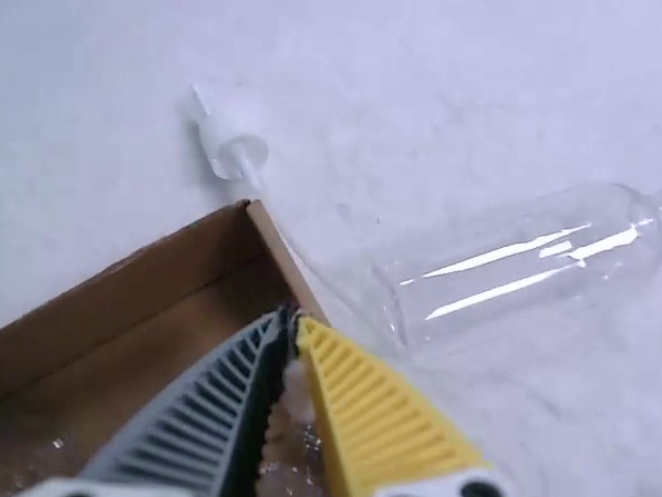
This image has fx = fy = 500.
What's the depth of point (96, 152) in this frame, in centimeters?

Point (96, 152) sits about 23.5 cm away.

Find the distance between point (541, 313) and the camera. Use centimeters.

The camera is 19.8 cm from point (541, 313).

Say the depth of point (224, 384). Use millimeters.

Maybe 103 mm.

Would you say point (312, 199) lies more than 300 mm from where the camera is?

No

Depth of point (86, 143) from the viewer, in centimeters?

23.6 cm.

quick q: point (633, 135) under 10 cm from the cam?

No

